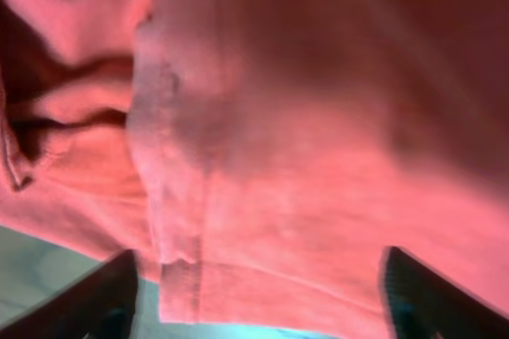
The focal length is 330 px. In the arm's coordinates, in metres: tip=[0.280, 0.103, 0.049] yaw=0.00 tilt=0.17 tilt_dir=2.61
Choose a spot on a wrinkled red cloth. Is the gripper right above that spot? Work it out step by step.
Wrinkled red cloth: at (256, 125)
Spot straight below the gripper: (274, 203)
Gap right in the picture ≈ -0.008 m
Gap up in the picture ≈ 0.033 m
Picture right, in the arm's axes = (cos(yaw), sin(yaw)) = (cos(0.00), sin(0.00)) = (1.000, 0.000)
Picture up, in the arm's axes = (-sin(yaw), cos(yaw)) = (0.000, 1.000)
Move = gap right × picture right + gap up × picture up = -0.008 × (1.000, 0.000) + 0.033 × (0.000, 1.000) = (-0.008, 0.033) m
New position = tip + move = (0.280, 0.103) + (-0.008, 0.033) = (0.272, 0.136) m
Distance to move = √((-0.008)² + 0.033²) = 0.034 m
Lined up (within 0.02 m)? 0.034 ≥ 0.02, so no
